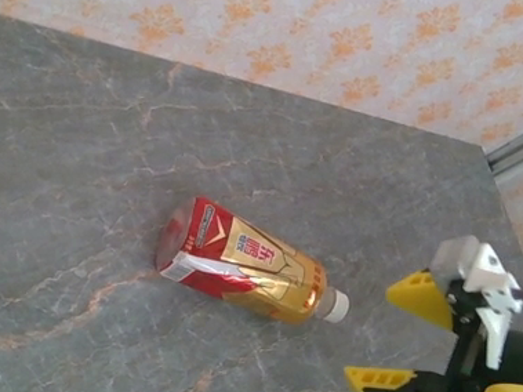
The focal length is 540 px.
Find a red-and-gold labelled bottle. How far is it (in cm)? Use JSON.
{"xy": [210, 250], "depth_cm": 44.2}
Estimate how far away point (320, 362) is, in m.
0.52
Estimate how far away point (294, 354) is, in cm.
51.1
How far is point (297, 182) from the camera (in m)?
0.61
